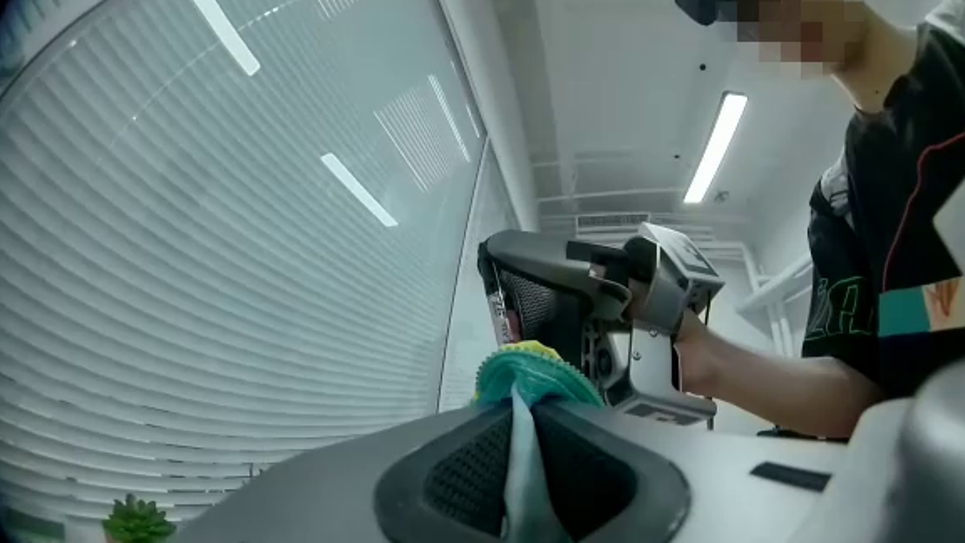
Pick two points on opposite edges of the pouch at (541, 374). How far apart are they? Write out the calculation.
Real size ≈ 4.5 cm
Opposite edges: (476, 374), (582, 374)
Size in pixels = 582 - 476 = 106 px
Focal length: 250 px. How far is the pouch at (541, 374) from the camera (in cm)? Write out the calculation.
Distance = focal length * real size / size in pixels = 250 * 4.5 / 106 = 10.6 cm
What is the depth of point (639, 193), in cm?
273.0
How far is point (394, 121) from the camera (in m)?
0.614
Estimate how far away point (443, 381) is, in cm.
79.1
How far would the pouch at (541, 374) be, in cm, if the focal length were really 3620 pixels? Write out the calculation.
Distance = focal length * real size / size in pixels = 3620 * 4.5 / 106 = 153.7 cm
